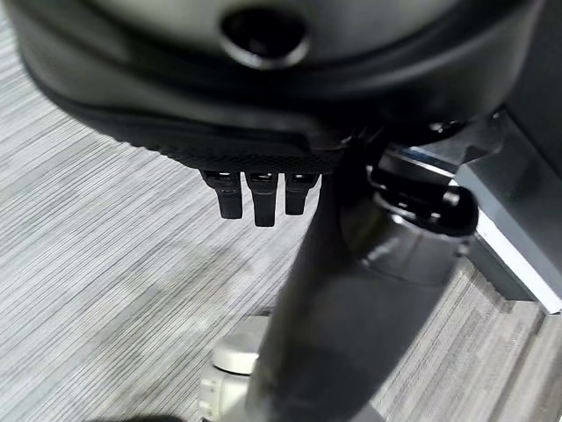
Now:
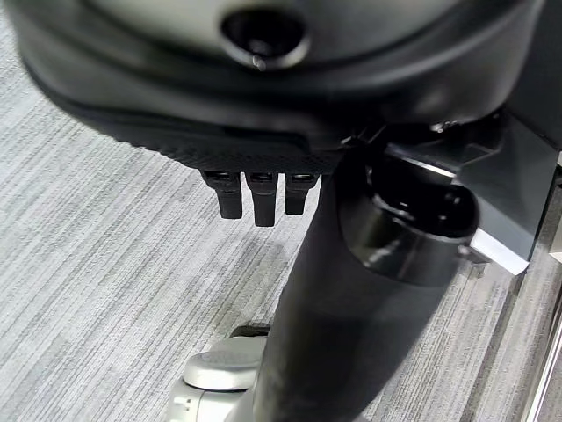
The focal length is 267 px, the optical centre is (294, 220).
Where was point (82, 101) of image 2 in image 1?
on the gripper
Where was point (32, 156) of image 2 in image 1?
hidden
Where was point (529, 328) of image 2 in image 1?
[542, 366]
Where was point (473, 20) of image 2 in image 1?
on the gripper
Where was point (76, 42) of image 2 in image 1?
on the gripper
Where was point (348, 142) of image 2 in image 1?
on the gripper
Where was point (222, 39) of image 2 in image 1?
on the gripper
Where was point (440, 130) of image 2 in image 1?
on the gripper
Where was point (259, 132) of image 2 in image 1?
on the gripper
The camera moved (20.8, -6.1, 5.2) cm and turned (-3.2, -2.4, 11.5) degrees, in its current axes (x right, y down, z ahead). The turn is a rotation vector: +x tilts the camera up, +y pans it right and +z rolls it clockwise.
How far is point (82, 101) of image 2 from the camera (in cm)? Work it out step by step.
Match in image 1: it moves with the camera, so can't triangulate
Estimated depth ≈ 5.7 cm
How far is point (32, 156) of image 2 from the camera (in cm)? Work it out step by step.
Match in image 1: hidden, so can't triangulate
Estimated depth ≈ 56.2 cm
